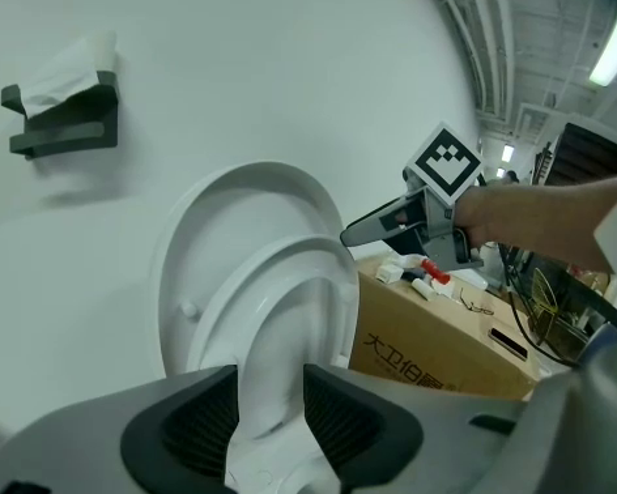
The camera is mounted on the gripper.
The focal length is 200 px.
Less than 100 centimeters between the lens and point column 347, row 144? yes
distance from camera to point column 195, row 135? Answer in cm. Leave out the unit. 32.1
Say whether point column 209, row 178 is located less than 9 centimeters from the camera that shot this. no
